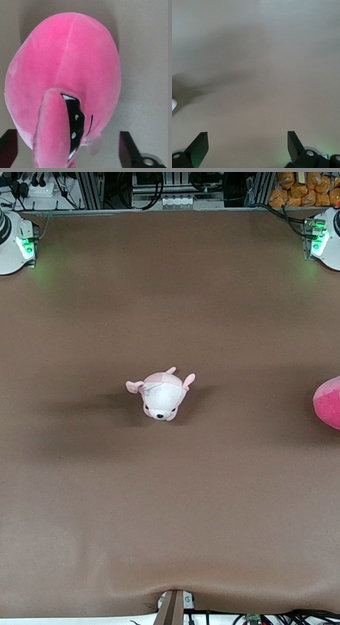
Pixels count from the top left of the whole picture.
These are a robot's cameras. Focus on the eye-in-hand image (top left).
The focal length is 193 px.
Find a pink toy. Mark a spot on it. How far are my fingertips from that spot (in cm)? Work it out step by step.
Where the fingertips would meet: at (68, 144), depth ~ 16.4 cm
Pink toy: at (64, 64), depth ~ 18.0 cm
Ahead = object depth - fingertip depth = 18.0 - 16.4 = 1.6 cm
Right of the fingertips ~ -0.4 cm
Down from the fingertips ~ -6.9 cm
Straight-line distance = sqrt(ahead**2 + right**2 + down**2) = sqrt(1.6**2 + (-0.4)**2 + (-6.9)**2) = 7.1 cm
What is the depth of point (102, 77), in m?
0.200
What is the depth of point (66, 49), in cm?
19.3
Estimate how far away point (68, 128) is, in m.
0.145
